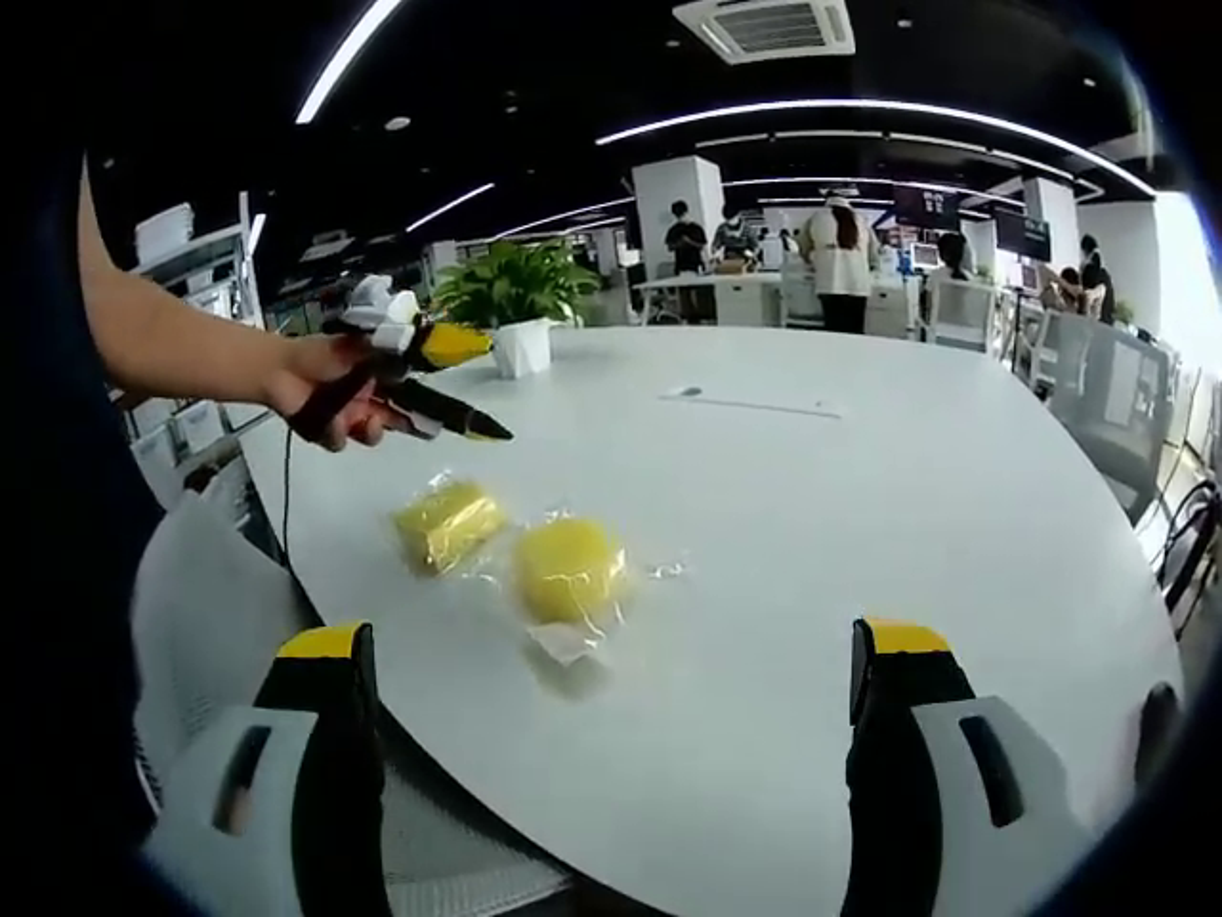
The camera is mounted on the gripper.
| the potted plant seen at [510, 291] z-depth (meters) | 0.77 |
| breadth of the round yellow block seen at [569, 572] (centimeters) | 8 |
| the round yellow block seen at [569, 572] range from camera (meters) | 0.26 |
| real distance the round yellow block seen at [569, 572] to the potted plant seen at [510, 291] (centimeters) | 68 |
